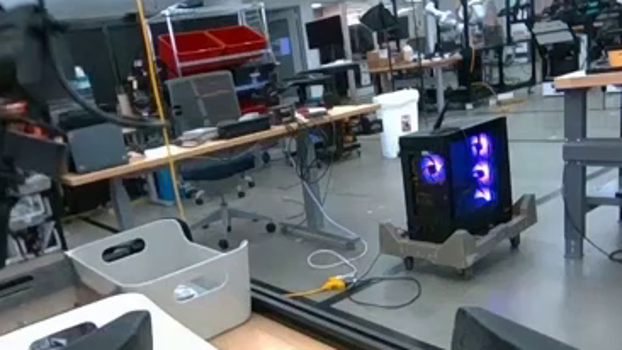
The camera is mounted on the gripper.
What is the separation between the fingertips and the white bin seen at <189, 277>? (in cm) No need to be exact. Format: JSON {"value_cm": 40}
